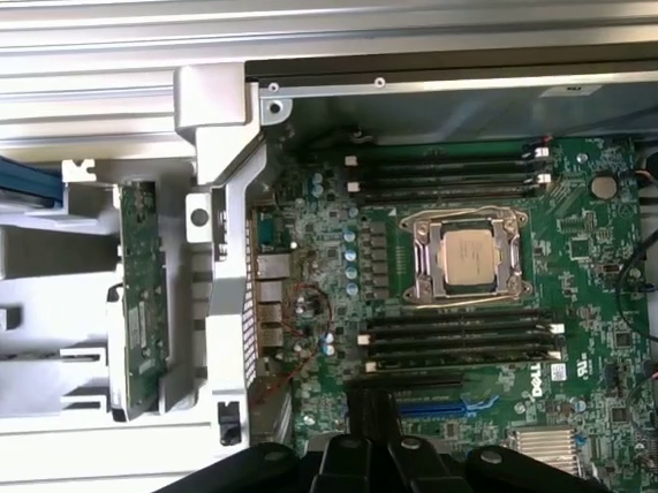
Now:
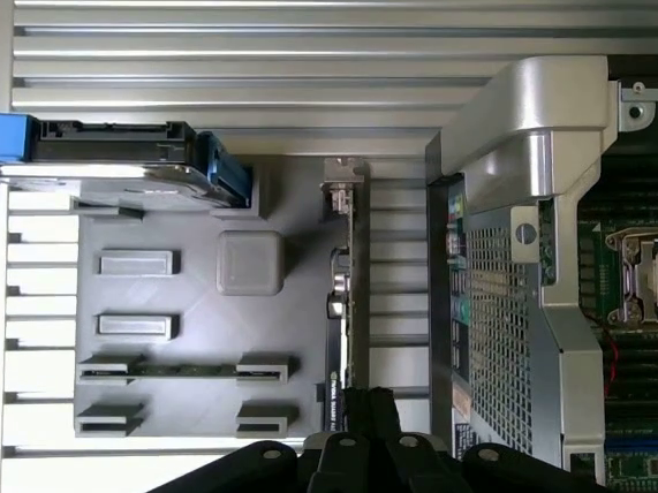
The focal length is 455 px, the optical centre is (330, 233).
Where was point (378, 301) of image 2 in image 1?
[202, 288]
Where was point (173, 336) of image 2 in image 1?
[12, 327]
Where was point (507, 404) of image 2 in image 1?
hidden
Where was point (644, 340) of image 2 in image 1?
[438, 314]
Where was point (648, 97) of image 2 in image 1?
[284, 94]
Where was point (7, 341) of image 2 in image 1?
out of view
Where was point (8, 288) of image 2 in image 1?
out of view
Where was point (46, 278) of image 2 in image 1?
out of view
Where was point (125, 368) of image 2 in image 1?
out of view
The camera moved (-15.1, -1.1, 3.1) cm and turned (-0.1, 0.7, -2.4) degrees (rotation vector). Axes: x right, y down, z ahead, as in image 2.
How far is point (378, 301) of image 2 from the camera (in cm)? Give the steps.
Same point in image 1: (202, 288)
Lens distortion: small
Corrected for the turn = (202, 288) rotated by (0.1, -0.7, 2.4) degrees = (194, 282)
Parallax in x = 194 − 378 = -184 px
Pixels from centre = 194 − 330 = -136 px
Depth = (focal length × move right − pixels from centre × move ahead) / parallax = (455 × (-15.1) − (-136) × 3.1) / (-184) = (-6870.5 − (-421.6)) / (-184) = -6448.9 / (-184) = 35.0 cm
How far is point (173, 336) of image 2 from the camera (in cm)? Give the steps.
Same point in image 1: (12, 327)
Lens distortion: small
Corrected for the turn = (12, 327) rotated by (0.1, -0.7, 2.4) degrees = (0, 313)
Parallax in x = 0 − 173 = -173 px
Pixels from centre = 0 − 330 = -330 px
Depth = (focal length × move right − pixels from centre × move ahead) / parallax = (455 × (-15.1) − (-330) × 3.1) / (-173) = (-6870.5 − (-1023)) / (-173) = -5847.5 / (-173) = 33.8 cm
